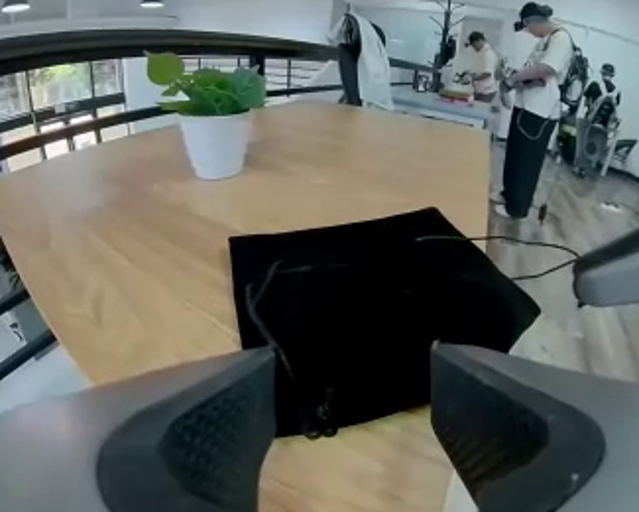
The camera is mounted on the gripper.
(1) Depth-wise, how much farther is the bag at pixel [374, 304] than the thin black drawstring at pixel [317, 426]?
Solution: 68 mm
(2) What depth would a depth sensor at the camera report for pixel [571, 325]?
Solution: 1170 mm
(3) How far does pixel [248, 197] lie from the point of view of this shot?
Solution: 390 mm
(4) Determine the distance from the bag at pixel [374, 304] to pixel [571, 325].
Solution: 1549 mm
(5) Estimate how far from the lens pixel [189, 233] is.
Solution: 314 mm
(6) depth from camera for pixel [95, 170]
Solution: 453 mm
